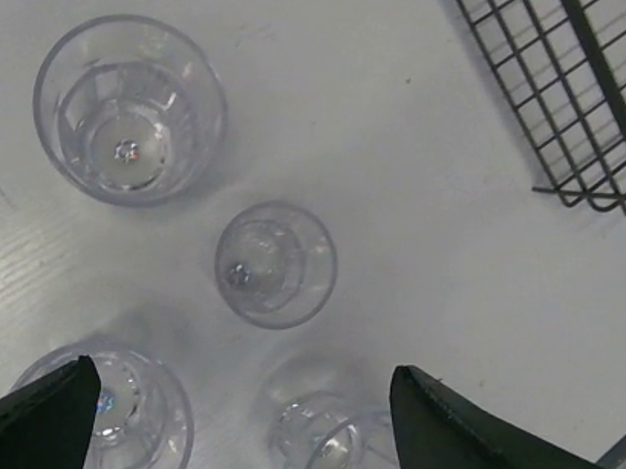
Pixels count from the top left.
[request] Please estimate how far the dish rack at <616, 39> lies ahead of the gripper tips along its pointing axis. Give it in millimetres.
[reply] Roughly 340 mm.
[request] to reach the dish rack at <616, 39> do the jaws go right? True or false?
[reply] True.
